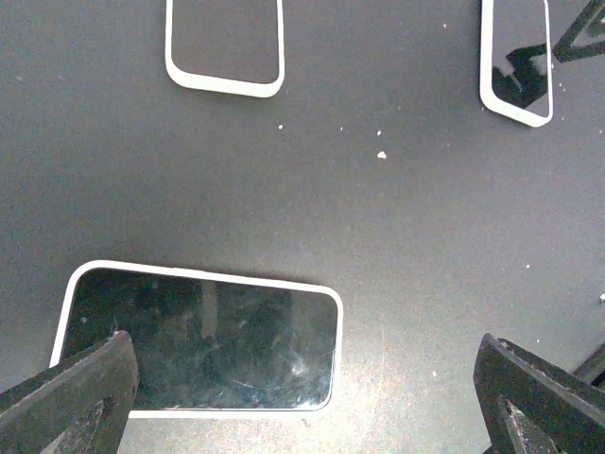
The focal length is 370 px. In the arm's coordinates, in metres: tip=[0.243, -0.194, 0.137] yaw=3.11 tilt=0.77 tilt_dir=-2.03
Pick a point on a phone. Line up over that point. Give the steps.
Phone: pixel (230, 345)
Where the gripper would land: (225, 336)
Gap right in the image ≈ 0.003 m
Gap up in the image ≈ -0.005 m
Image right, in the arm's axes = (cos(yaw), sin(yaw)) = (cos(3.11), sin(3.11)) = (-1.000, 0.032)
Image up, in the arm's axes = (-sin(yaw), cos(yaw)) = (-0.032, -1.000)
Move = gap right * image right + gap up * image up = 0.003 * (-1.000, 0.032) + (-0.005) * (-0.032, -1.000) = (-0.003, 0.005) m
Target = tip + move = (0.243, -0.194) + (-0.003, 0.005) = (0.240, -0.189) m
Distance to move = sqrt((-0.003)^2 + 0.005^2) = 0.006 m
Already lined up (within 0.02 m)? 0.006 < 0.02, so yes
